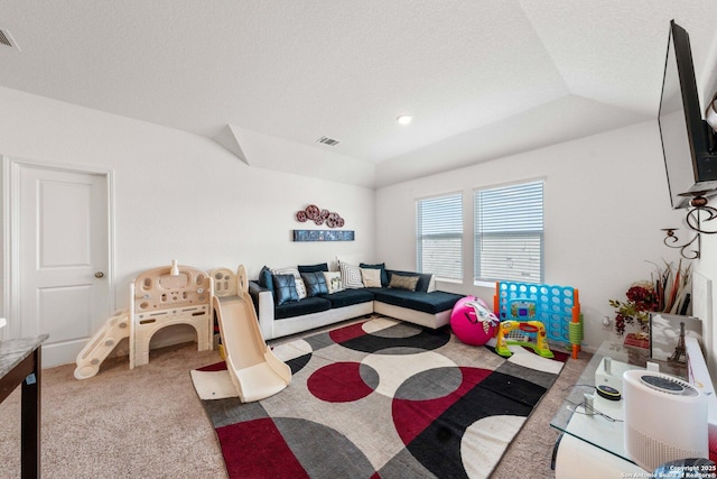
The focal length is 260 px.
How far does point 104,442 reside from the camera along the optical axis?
1670mm

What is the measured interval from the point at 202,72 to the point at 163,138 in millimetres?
1472

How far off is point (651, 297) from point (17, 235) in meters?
6.02

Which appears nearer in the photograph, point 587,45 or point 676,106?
point 676,106

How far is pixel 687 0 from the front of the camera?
3.64ft

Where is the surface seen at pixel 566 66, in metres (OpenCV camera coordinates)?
(1.64, -1.36, 2.06)

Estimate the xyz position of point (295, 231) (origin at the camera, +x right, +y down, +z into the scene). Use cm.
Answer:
(-105, -13, 437)

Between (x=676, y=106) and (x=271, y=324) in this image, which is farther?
(x=271, y=324)

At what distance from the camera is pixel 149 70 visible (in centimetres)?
220

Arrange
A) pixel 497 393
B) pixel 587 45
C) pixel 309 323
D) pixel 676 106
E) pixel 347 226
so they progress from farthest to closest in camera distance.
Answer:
pixel 347 226 → pixel 309 323 → pixel 497 393 → pixel 587 45 → pixel 676 106

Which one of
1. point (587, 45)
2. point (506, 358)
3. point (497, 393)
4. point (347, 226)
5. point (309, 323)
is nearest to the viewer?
point (587, 45)

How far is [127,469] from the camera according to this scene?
1.47 m

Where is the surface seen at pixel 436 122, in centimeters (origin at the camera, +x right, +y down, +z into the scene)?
(94, -141, 317)

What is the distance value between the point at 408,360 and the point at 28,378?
104 inches

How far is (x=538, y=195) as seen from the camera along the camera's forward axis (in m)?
3.38

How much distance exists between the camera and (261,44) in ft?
6.26

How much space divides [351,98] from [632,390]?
2.80 meters

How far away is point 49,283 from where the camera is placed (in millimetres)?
2689

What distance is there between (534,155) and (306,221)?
11.4 ft

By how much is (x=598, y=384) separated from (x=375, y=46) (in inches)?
105

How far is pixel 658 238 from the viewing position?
2570mm

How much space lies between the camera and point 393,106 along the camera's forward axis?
110 inches

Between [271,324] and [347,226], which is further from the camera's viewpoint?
[347,226]
